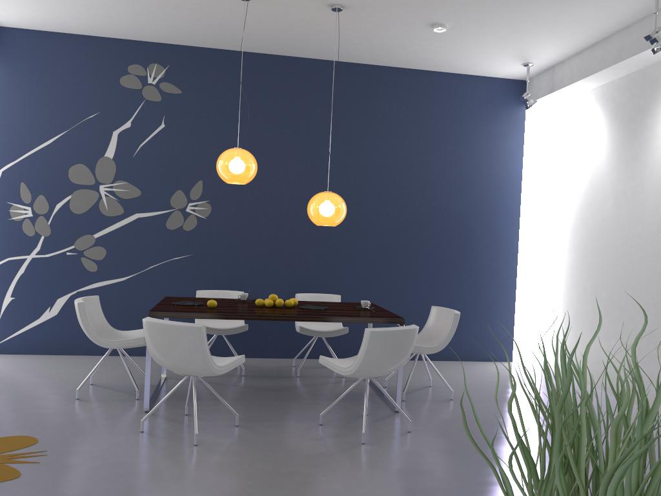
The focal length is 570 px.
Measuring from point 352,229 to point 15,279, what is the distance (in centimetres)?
374

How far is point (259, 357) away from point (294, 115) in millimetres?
2820

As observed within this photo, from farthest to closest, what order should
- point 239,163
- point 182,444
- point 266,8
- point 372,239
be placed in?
point 372,239 > point 266,8 > point 239,163 > point 182,444

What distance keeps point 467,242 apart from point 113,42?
4.66m

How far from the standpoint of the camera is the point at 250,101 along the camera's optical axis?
6540mm

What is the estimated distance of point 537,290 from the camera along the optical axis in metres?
7.20

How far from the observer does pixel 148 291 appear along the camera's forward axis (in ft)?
21.0

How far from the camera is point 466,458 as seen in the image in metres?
3.78

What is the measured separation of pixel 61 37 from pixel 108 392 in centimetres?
387

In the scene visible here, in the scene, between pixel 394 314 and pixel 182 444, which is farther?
pixel 394 314

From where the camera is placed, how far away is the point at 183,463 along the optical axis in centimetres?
347

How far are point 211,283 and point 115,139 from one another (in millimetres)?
1905

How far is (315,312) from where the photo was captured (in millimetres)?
4812

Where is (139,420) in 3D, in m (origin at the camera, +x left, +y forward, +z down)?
(1.41, 4.22, 1.27)

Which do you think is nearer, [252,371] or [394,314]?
[394,314]

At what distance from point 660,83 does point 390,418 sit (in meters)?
3.89

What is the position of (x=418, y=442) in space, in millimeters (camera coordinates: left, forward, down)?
(-622, 4044, 1375)

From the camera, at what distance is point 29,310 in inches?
244

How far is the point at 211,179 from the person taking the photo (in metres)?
6.48

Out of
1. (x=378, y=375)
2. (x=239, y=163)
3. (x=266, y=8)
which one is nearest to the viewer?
(x=378, y=375)

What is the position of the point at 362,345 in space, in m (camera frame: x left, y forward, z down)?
(-0.22, 3.98, 0.68)

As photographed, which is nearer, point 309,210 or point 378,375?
point 378,375

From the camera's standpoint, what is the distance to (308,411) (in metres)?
4.65
